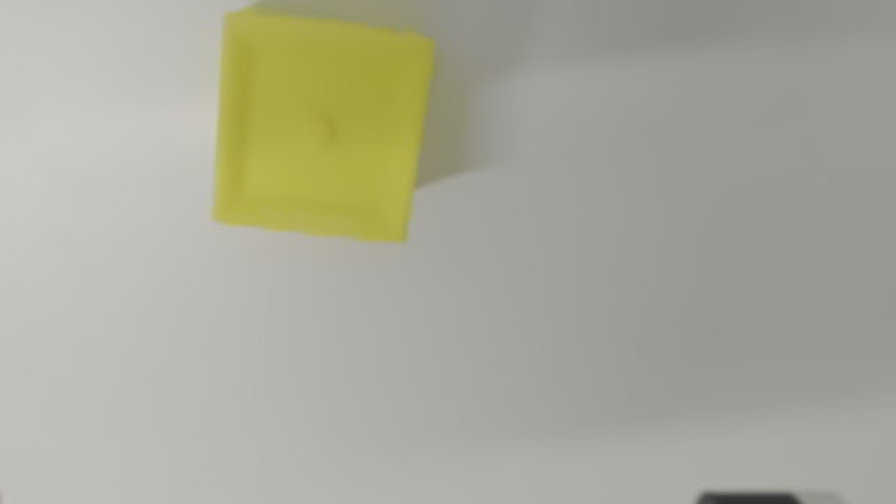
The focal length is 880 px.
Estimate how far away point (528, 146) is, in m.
0.28
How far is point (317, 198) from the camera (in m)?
0.23
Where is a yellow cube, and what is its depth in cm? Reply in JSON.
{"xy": [322, 96], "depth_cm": 22.5}
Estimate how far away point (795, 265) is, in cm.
29.8
